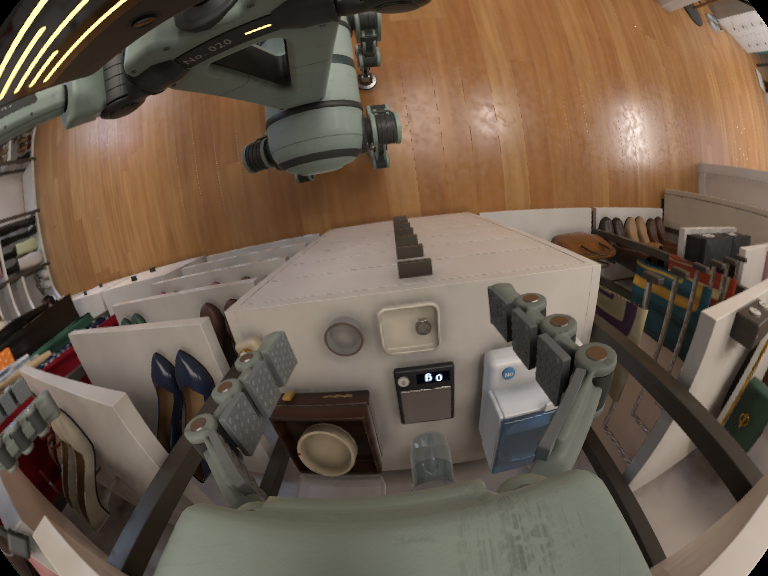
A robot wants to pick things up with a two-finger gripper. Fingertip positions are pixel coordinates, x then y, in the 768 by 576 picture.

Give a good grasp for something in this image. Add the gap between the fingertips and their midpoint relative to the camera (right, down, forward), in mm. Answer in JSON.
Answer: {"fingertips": [[319, 326], [370, 341]], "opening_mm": 82, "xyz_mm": [-60, 70, 423]}

